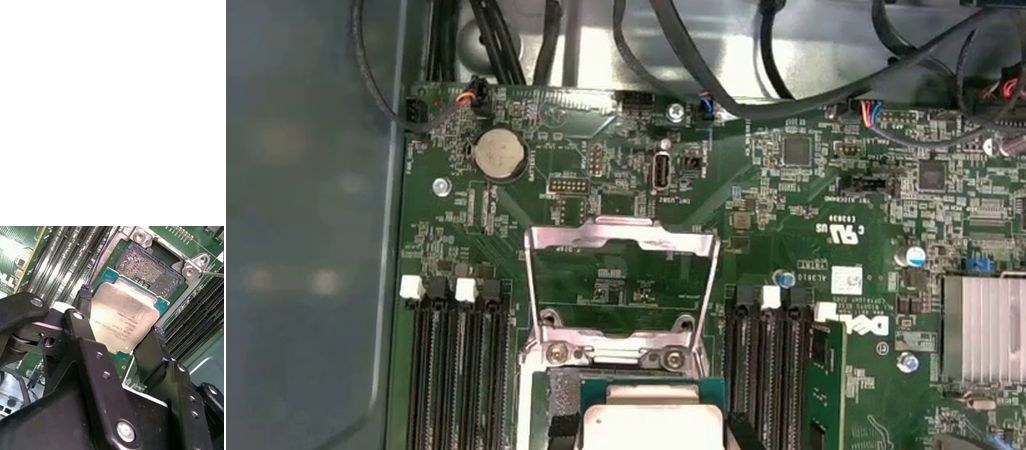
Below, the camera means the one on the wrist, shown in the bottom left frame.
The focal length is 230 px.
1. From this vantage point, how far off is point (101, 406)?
Roughly 6.4 centimetres.
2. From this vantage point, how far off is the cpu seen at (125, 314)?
Roughly 14.3 centimetres.
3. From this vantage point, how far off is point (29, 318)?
Roughly 9.3 centimetres.
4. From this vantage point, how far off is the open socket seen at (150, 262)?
Roughly 17.3 centimetres.
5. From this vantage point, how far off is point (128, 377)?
Roughly 24.1 centimetres.
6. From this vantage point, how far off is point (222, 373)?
Roughly 19.6 centimetres.
